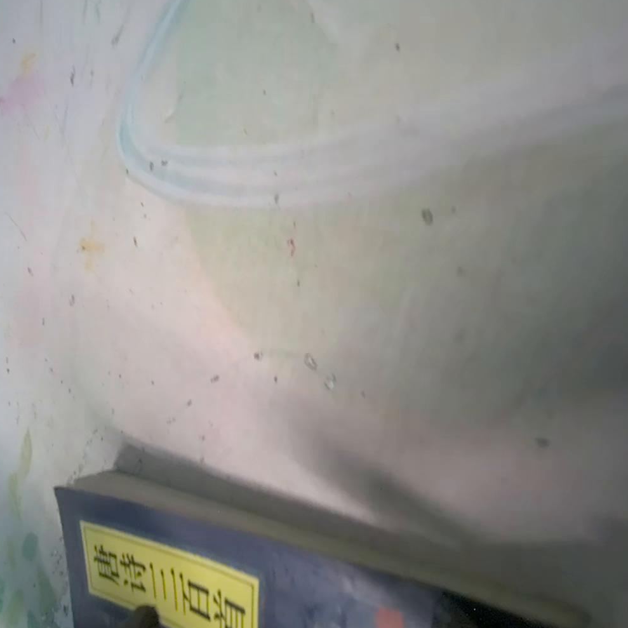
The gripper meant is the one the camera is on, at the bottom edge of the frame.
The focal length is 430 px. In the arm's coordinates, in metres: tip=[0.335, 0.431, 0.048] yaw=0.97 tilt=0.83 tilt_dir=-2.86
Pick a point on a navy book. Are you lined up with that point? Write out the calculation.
Navy book: at (327, 616)
Spot straight below the gripper: (328, 594)
Offset right in the image ≈ -0.001 m
Offset up in the image ≈ -0.006 m
Image right, in the arm's axes = (cos(yaw), sin(yaw)) = (cos(0.97), sin(0.97)) = (0.565, 0.825)
Image up, in the arm's axes = (-sin(yaw), cos(yaw)) = (-0.825, 0.565)
Move = offset right * image right + offset up * image up = -0.001 * (0.565, 0.825) + (-0.006) * (-0.825, 0.565) = (0.004, -0.004) m
New position = tip + move = (0.335, 0.431) + (0.004, -0.004) = (0.339, 0.427) m
Distance to move = sqrt(0.004^2 + (-0.004)^2) = 0.006 m
Lined up (within 0.02 m)? 0.006 < 0.02, so yes
